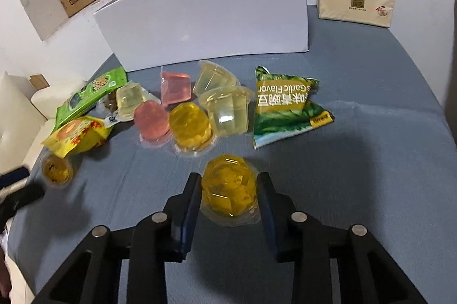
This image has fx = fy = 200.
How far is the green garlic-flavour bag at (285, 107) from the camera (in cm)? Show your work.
Real size ~ 5.2 cm
Edge pixels: (274, 74), (295, 135)
Apparent size = sqrt((295 - 274)**2 + (135 - 74)**2) = 65 px
Depth = focal length * real size / apparent size = 200 * 5.2 / 65 = 16.0 cm
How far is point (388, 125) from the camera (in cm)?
14.1
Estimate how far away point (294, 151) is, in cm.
15.2
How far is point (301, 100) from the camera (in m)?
0.149
